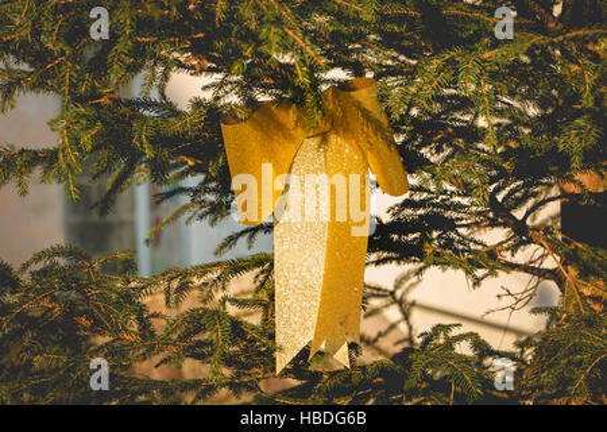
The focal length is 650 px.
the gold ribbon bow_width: 15 cm
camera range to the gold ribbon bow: 60 cm
